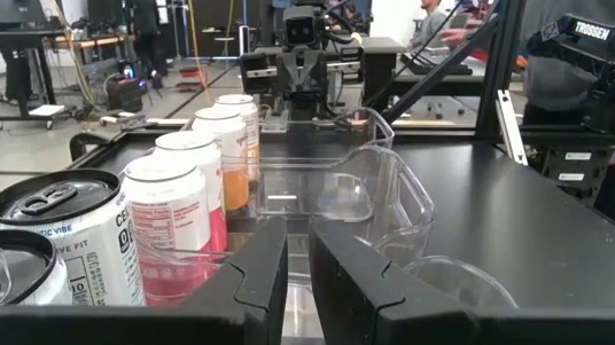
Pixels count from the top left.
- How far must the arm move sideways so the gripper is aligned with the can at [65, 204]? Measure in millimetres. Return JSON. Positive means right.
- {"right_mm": -99}
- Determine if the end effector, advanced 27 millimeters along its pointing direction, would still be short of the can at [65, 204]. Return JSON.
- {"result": true}
